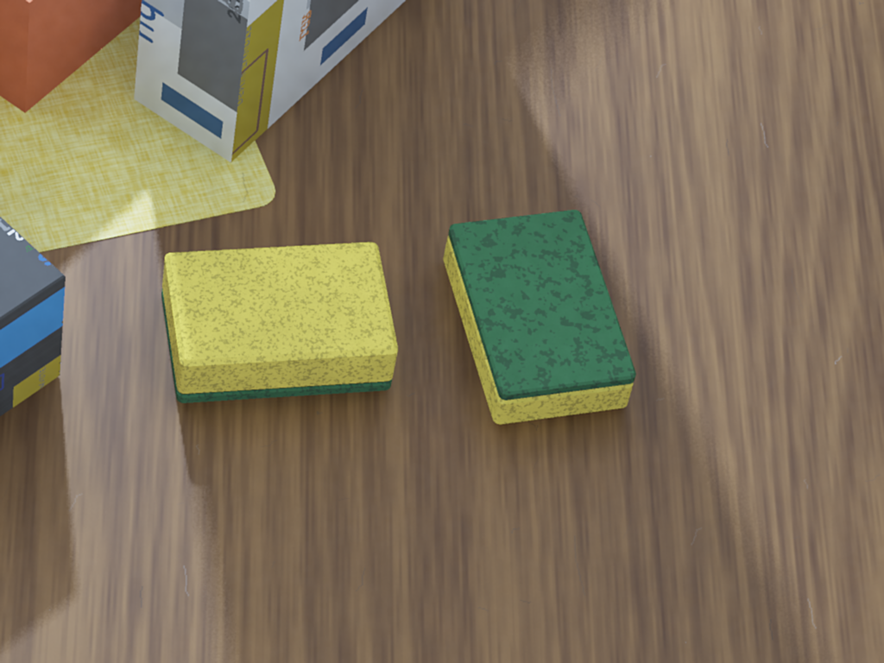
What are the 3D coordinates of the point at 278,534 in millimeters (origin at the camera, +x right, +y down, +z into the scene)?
(-69, 86, 1408)

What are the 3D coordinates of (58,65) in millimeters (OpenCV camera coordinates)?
(-176, -122, 1529)

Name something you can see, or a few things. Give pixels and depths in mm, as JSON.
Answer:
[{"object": "sponge", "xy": [278, 322], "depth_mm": 1438}]

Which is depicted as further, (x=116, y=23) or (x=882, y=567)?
(x=116, y=23)

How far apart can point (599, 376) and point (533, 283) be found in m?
0.056

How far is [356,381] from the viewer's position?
1.450m

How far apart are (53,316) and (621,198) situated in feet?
0.947

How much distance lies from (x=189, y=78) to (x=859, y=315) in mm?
323

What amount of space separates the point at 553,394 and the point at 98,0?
28.4cm

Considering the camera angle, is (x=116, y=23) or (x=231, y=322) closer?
(x=231, y=322)

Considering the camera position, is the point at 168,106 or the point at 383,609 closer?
the point at 383,609

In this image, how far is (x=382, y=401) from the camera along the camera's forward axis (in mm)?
1457

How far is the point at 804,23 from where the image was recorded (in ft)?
5.330

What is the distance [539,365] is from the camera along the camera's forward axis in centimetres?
144.8

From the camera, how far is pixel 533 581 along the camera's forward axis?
141.0 cm

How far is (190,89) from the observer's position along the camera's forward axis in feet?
4.948

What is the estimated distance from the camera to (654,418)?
1470mm

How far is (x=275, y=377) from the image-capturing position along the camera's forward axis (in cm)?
143.8
